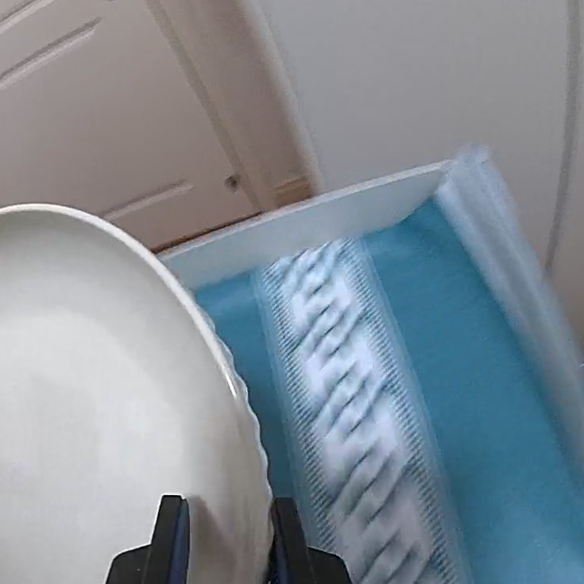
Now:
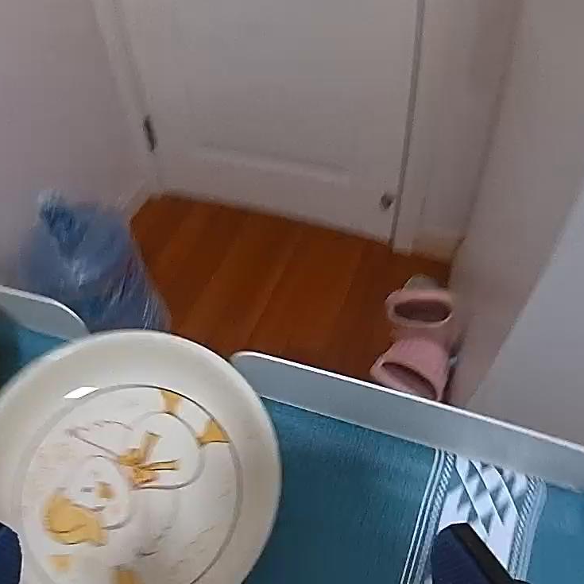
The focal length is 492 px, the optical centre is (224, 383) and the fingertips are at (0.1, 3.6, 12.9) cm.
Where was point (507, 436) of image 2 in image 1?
[302, 220]
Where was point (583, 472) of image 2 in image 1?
[384, 206]
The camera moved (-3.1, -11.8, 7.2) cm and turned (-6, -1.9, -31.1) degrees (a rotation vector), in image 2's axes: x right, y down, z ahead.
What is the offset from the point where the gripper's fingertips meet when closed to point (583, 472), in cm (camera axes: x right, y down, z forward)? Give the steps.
Match in image 1: (384, 206)
Lens distortion: too large to triangulate
Depth by eye ~ 20.5 cm
Right of the camera ~ 18.9 cm
Down from the camera ~ 4.7 cm
Offset = (right, down, depth) - fingertips = (18.9, 4.7, 20.5) - (0.1, 3.6, 12.9) = (18.8, 1.1, 7.6) cm
Between the fingers? no
